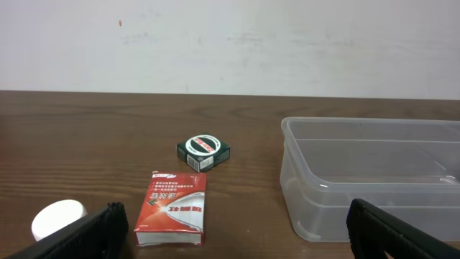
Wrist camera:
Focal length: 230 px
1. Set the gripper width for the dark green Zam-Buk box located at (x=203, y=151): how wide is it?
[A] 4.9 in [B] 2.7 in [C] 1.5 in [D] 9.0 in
B
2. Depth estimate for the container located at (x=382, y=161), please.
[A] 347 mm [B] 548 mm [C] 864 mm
A
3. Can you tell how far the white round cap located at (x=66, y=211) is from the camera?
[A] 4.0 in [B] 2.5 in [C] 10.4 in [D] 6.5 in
D
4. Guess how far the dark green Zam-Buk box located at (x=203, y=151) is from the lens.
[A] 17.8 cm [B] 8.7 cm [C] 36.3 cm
C
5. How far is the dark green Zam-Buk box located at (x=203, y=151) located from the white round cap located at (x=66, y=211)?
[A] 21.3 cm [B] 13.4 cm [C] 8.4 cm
A
